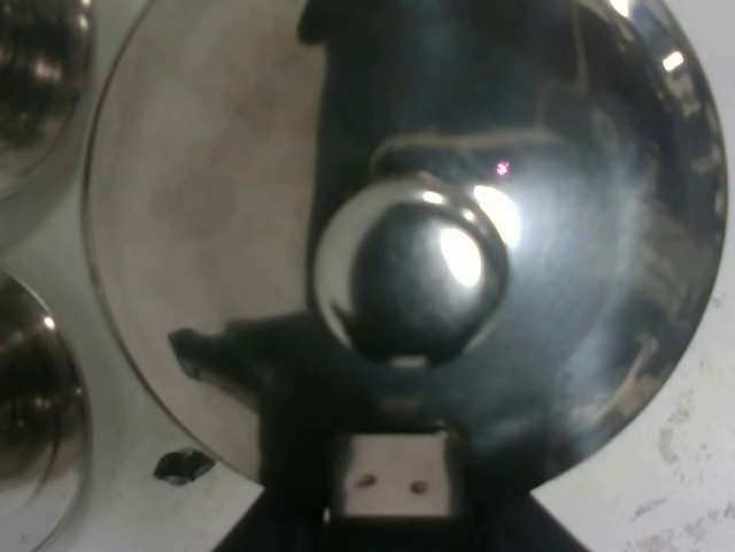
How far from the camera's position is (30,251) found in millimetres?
196

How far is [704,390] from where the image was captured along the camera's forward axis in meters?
0.171

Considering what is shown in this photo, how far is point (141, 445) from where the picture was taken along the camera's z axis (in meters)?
0.196

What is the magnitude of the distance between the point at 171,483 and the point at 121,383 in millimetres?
31

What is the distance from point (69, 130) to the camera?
191 mm

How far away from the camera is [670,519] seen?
17.4cm

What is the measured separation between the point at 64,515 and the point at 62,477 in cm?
1.2

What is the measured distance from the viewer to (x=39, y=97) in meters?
0.190

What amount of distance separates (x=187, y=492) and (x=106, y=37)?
0.410ft

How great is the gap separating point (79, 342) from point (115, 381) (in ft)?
0.049

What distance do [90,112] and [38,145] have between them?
19 millimetres

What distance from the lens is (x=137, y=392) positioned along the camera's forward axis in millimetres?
195

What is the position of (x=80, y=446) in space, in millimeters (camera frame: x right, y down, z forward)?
(-82, 47, 198)

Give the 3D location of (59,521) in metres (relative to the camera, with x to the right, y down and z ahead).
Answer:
(-0.091, 0.070, 0.204)

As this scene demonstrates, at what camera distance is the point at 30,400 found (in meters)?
0.193

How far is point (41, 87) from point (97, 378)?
0.264 feet

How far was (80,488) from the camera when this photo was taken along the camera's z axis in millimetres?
201

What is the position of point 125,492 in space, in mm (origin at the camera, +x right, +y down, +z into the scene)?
(-70, 60, 198)
